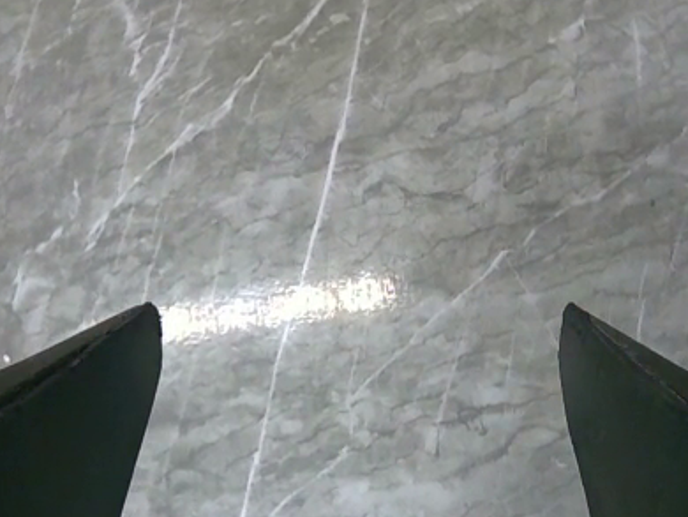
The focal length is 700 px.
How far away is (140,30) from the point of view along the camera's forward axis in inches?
13.83

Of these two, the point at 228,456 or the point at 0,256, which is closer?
the point at 228,456

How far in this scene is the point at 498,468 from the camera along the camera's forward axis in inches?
10.88

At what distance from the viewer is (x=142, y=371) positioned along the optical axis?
0.465 feet

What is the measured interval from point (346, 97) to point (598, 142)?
113 millimetres

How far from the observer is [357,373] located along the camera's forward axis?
0.30 meters

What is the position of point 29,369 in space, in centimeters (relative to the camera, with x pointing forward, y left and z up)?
(10.9, 4.8, -1.7)

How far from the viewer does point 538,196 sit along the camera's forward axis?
0.936ft

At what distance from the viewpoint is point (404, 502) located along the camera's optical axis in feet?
0.94

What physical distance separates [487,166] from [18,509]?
0.23 meters

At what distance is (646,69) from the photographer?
27.9 centimetres

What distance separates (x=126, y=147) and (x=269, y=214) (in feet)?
0.28

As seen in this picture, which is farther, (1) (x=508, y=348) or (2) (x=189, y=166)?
(2) (x=189, y=166)

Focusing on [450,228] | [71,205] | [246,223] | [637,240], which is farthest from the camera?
[71,205]

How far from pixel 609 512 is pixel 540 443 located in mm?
164

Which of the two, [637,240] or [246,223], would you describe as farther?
[246,223]

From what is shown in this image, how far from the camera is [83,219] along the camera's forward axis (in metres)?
0.35

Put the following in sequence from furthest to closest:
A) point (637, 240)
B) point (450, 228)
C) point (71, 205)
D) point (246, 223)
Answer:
point (71, 205)
point (246, 223)
point (450, 228)
point (637, 240)

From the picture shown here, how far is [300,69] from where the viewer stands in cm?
32.4

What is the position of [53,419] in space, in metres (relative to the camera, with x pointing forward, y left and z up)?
(0.105, 0.043, -0.024)

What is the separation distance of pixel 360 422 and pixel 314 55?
167 millimetres

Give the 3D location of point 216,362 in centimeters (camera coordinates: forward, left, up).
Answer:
(31.7, 5.7, -4.7)

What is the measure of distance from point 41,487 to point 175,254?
232 millimetres
